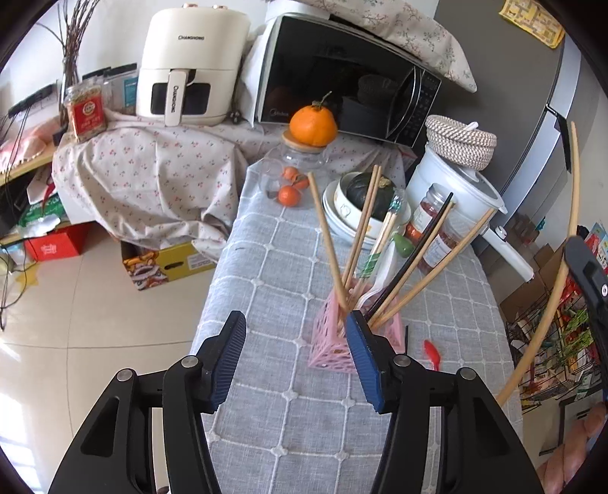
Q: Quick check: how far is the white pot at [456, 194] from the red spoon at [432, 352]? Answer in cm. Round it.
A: Best guess: 30 cm.
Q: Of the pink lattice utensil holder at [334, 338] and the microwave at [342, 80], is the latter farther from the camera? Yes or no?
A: yes
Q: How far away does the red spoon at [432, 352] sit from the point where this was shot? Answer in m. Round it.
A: That's 0.30 m.
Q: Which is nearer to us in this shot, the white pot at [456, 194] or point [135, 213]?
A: The white pot at [456, 194] is closest.
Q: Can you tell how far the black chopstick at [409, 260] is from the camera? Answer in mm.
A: I'd say 229 mm.
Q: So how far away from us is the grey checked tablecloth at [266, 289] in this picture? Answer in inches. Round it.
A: It's roughly 13 in from the lens.
